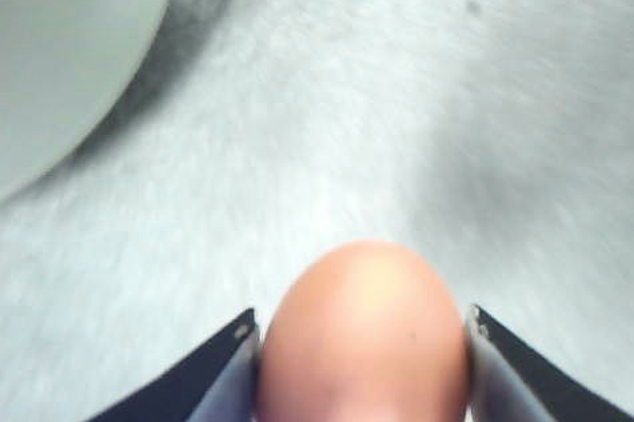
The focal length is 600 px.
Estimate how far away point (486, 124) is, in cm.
22.7
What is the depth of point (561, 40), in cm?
22.6
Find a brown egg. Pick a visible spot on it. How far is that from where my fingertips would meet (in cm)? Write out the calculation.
Where the fingertips would meet: pixel (362, 323), depth ≈ 13.4 cm
Brown egg: pixel (362, 383), depth ≈ 11.8 cm
Forward = object depth - fingertip depth = 11.8 - 13.4 = -1.6 cm
Right of the fingertips ≈ 0.0 cm
Down from the fingertips ≈ 0.9 cm
Total distance = √(forward² + right² + down²) = √((-1.6)² + 0.0² + 0.9²) = 1.8 cm
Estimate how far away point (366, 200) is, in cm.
22.9
